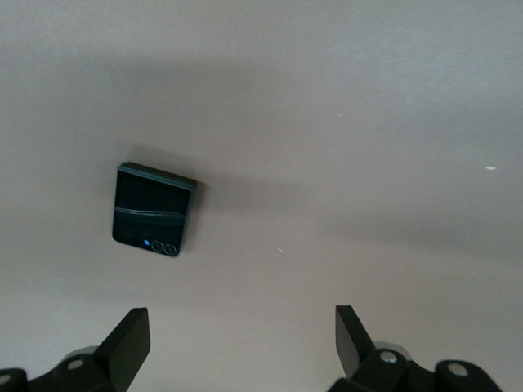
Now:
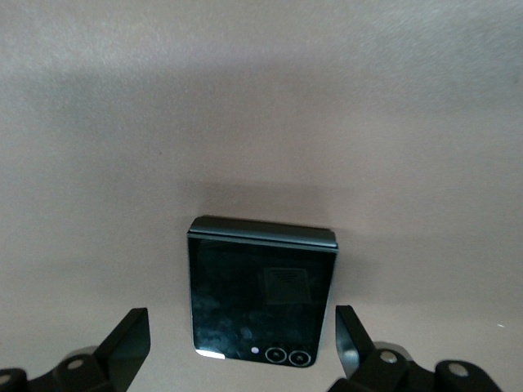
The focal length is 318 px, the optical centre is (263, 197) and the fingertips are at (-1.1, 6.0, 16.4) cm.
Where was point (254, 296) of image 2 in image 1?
[149, 208]
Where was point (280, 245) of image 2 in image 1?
[165, 182]
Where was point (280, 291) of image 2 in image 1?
[163, 207]
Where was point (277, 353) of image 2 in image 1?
[158, 245]
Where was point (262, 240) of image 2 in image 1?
[157, 178]
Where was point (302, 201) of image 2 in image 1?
[182, 163]
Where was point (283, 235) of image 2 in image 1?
[168, 178]
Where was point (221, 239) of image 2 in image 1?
[136, 174]
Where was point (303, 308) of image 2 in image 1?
[175, 219]
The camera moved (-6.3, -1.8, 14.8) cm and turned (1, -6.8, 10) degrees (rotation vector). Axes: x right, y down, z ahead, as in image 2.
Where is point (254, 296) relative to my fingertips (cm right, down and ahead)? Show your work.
Same point in image 1: (149, 208)
Lens distortion: small
Corrected for the turn = (149, 208) rotated by (-1, 6.8, -10) degrees = (194, 229)
Parallax in y = 229 - 296 = -67 px
Pixels from centre = 229 - 197 = 32 px
Depth = (focal length * move down - pixels from centre * move ahead) / parallax = (318 * (-1.8) - 32 * 14.8) / (-67) = (-572.4 - 473.6) / (-67) = -1046 / (-67) = 15.6 cm
Right of the camera = (x - centre x) * depth / focal length = (254 - 263) * 15.6 / 318 = -0.4 cm
Down from the camera = (y - centre y) * depth / focal length = (296 - 197) * 15.6 / 318 = 4.9 cm
From the fingertips = (right, down, depth) - fingertips = (-0.4, 4.9, 15.6) - (-1.1, 6.0, 16.4) = (0.7, -1.1, -0.8) cm
Between the fingers? maybe
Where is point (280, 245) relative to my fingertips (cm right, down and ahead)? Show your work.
Same point in image 1: (165, 182)
Lens distortion: small
Corrected for the turn = (165, 182) rotated by (-1, 6.8, -10) degrees = (204, 201)
Parallax in x = 204 - 280 = -76 px
Pixels from centre = 204 - 263 = -59 px
Depth = (focal length * move right - pixels from centre * move ahead) / parallax = (318 * (-6.3) - (-59) * 14.8) / (-76) = (-2003.4 - (-873.2)) / (-76) = -1130.2 / (-76) = 14.9 cm
Right of the camera = (x - centre x) * depth / focal length = (280 - 263) * 14.9 / 318 = 0.8 cm
Down from the camera = (y - centre y) * depth / focal length = (245 - 197) * 14.9 / 318 = 2.2 cm
From the fingertips = (right, down, depth) - fingertips = (0.8, 2.2, 14.9) - (-1.1, 6.0, 16.4) = (1.9, -3.8, -1.5) cm
Between the fingers? no
